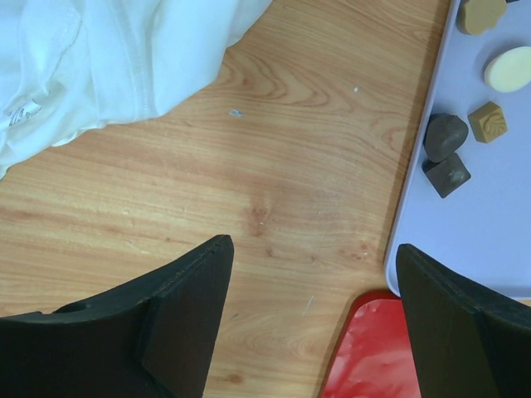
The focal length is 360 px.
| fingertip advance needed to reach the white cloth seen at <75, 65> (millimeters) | 68 |
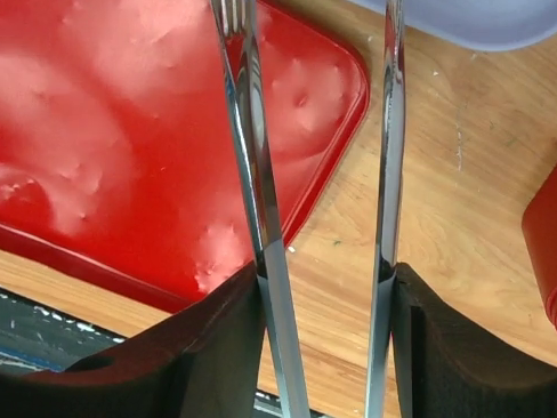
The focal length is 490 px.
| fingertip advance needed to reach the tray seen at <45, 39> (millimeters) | 97 |
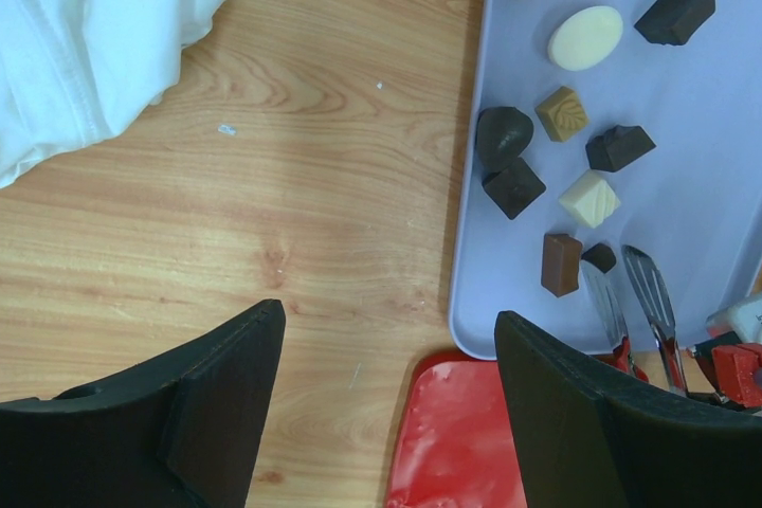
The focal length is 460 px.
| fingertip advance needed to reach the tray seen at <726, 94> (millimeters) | 172 |
